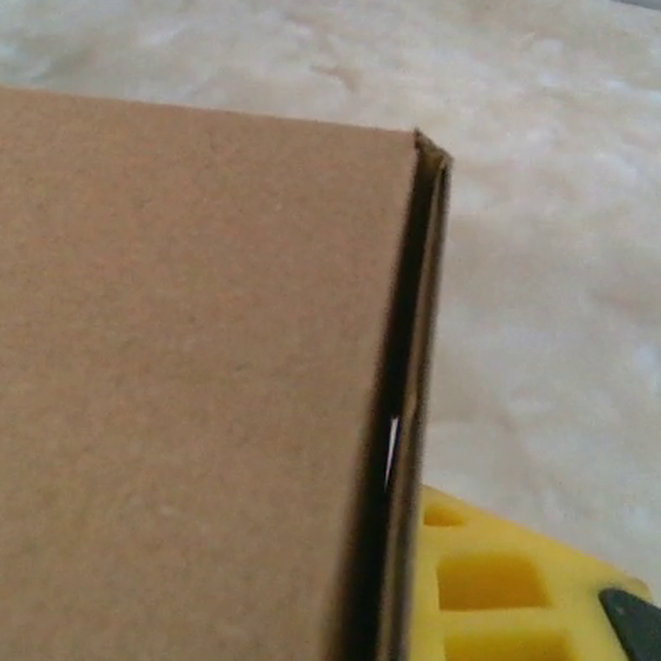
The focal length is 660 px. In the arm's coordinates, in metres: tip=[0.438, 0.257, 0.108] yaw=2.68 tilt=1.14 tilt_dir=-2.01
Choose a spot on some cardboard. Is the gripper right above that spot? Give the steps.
Cardboard: at (119, 336)
Spot straight below the gripper: (361, 648)
Error right in the picture ≈ -0.025 m
Error up in the picture ≈ 0.010 m
Picture right, in the arm's axes = (cos(yaw), sin(yaw)) = (cos(2.68), sin(2.68)) = (-0.895, 0.445)
Picture up, in the arm's axes = (-sin(yaw), cos(yaw)) = (-0.445, -0.895)
Move = error right × picture right + error up × picture up = -0.025 × (-0.895, 0.445) + 0.010 × (-0.445, -0.895) = (0.018, -0.020) m
Target = tip + move = (0.438, 0.257) + (0.018, -0.020) = (0.456, 0.237) m
Length of the move = √(0.018² + (-0.020)²) = 0.027 m
Lined up (within 0.02 m)? 0.027 ≥ 0.02, so no
